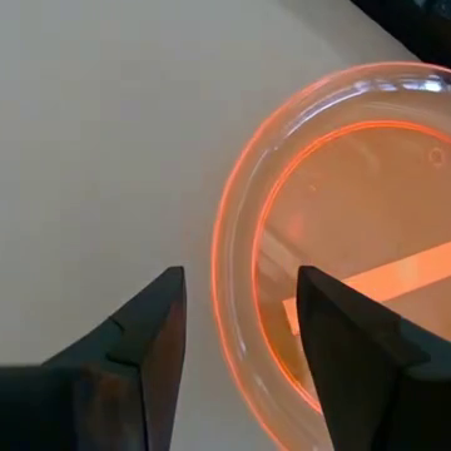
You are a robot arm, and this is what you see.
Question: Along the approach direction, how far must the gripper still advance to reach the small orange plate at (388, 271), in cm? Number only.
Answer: 4

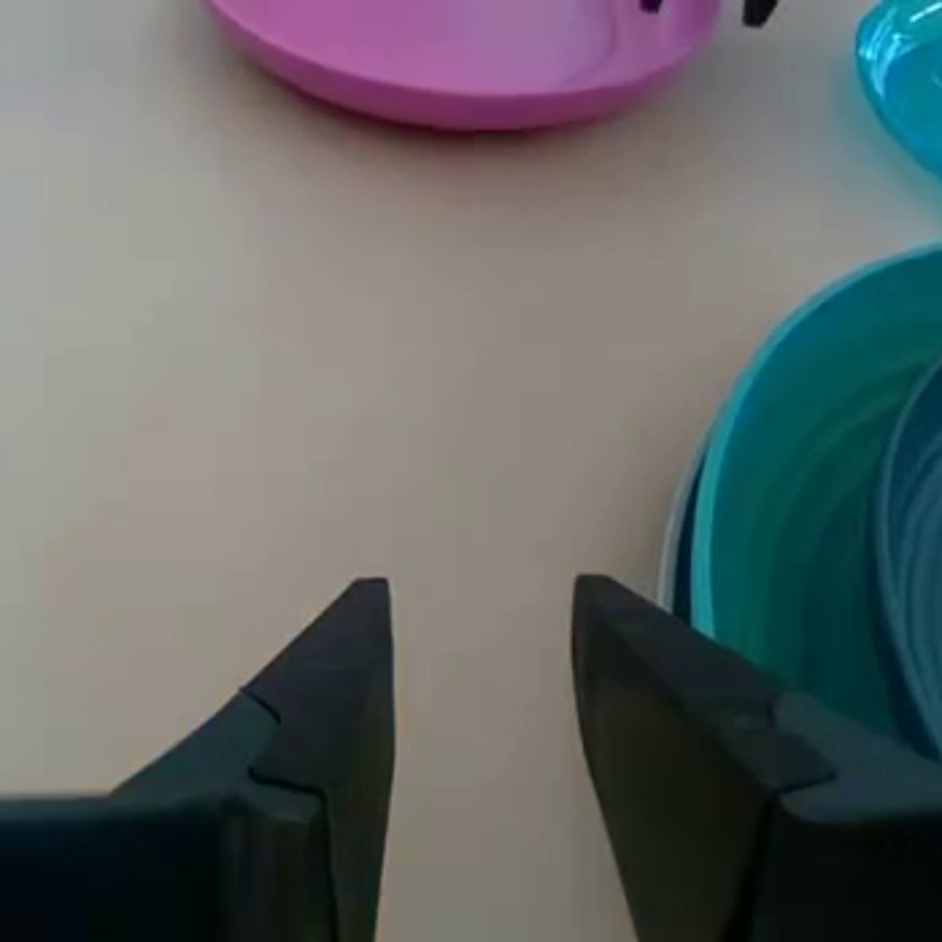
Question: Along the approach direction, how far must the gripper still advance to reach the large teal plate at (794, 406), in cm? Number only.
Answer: 9

